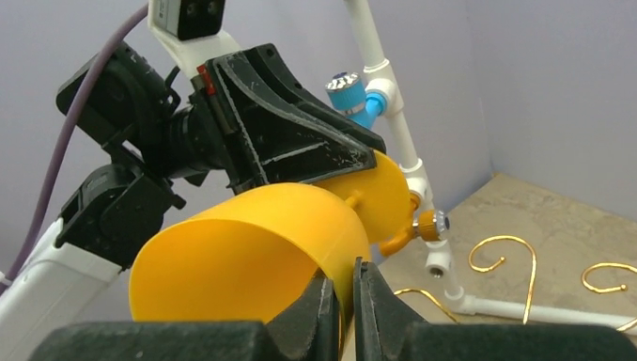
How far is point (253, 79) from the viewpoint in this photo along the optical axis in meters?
0.279

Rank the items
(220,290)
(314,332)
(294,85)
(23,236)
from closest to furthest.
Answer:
1. (314,332)
2. (220,290)
3. (294,85)
4. (23,236)

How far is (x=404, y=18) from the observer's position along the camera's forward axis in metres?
0.763

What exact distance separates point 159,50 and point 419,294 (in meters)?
0.611

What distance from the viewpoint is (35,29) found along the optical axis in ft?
1.790

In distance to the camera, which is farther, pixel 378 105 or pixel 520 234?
pixel 520 234

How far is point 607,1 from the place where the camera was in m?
0.573

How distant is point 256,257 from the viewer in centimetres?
18.4

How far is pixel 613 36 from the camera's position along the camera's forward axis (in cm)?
58.9

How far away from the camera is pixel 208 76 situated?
27.3cm

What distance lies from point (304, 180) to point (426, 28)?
2.065ft

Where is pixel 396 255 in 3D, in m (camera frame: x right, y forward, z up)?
(0.167, 0.853, -0.158)

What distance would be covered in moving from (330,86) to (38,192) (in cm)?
46.4

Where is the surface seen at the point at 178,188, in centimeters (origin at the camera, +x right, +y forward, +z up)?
(-22.4, 67.7, -1.3)

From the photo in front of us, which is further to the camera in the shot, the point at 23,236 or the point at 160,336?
the point at 23,236

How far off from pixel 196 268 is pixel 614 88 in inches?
28.73

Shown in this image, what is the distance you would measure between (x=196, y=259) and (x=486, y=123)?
0.906 m

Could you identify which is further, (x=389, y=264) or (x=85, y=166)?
(x=389, y=264)

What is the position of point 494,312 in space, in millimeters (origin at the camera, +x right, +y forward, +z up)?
(293, 650, -219)

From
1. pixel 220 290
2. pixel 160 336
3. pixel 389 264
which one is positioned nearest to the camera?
pixel 160 336

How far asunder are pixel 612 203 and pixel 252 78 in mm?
773

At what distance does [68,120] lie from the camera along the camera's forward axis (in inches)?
11.94

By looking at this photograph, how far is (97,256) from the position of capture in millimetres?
331
